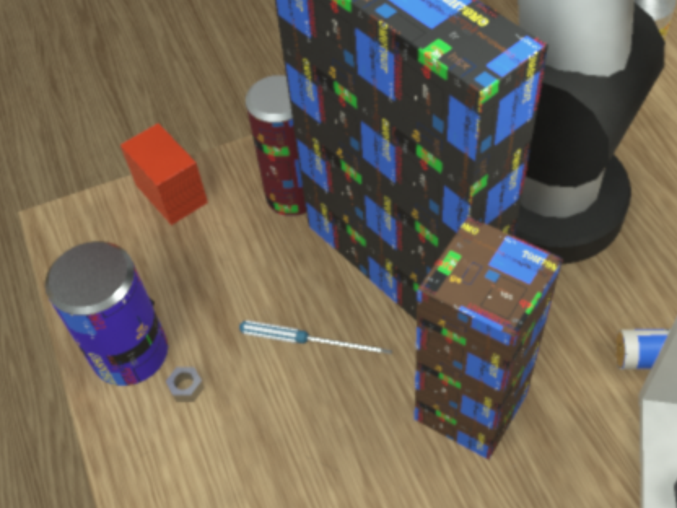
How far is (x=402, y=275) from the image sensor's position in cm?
72.7

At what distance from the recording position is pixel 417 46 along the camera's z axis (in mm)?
519

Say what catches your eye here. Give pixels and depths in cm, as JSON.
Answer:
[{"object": "block", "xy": [165, 173], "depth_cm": 79.8}, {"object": "nut", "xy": [184, 393], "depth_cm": 72.1}, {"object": "can", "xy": [275, 145], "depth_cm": 75.3}]

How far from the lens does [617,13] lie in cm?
61.4

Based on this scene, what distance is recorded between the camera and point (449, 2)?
0.54 m

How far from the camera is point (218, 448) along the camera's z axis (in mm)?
706

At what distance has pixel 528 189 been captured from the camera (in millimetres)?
762

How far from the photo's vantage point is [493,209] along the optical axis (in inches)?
23.87

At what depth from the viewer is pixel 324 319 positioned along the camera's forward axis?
0.77 metres
